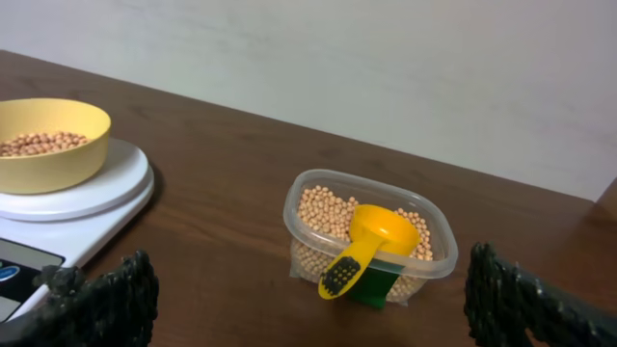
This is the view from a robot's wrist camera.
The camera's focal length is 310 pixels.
Input: do i go right to grab the pale-yellow bowl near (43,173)? True or false?
Output: False
Input: How long is a straight line from the fingertips to the yellow scoop?
Output: About 0.208 m
Input: How far do the fingertips need to slide left or right to match up with the white kitchen scale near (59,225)?
Output: 0.218 m left
Input: From where this photo was taken, how far away is the white kitchen scale?
Output: About 0.273 m
